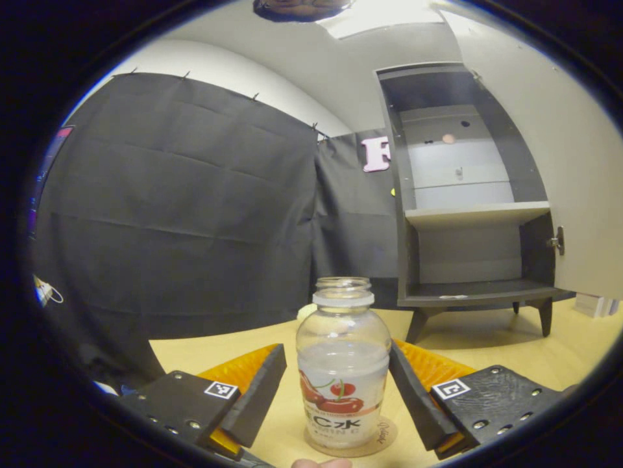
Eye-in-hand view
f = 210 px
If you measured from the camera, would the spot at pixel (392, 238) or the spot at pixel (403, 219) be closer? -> spot at pixel (403, 219)
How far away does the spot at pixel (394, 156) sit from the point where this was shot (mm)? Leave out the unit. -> 425
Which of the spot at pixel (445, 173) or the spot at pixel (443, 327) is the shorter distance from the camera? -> spot at pixel (443, 327)
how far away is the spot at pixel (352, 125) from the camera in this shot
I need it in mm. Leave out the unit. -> 2754
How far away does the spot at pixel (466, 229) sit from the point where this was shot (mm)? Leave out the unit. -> 535
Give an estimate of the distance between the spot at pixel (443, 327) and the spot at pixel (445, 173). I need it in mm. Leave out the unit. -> 589
